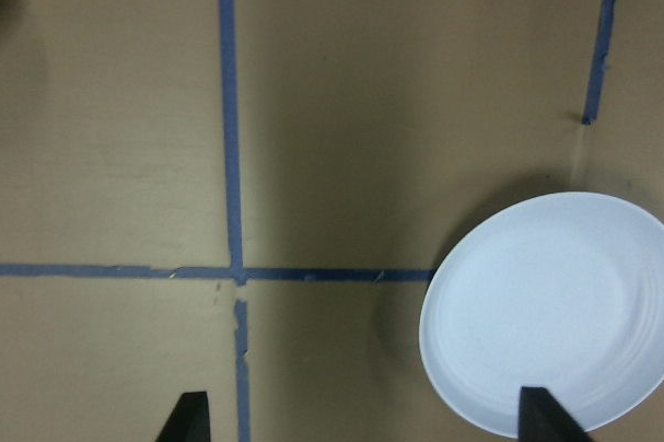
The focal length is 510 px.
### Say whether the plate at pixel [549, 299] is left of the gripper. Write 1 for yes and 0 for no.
0

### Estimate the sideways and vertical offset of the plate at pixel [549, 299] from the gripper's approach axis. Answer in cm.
right 17.4 and down 3.4

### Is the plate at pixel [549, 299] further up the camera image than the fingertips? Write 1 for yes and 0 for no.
1

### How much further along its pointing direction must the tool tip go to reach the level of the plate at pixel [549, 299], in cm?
24.8

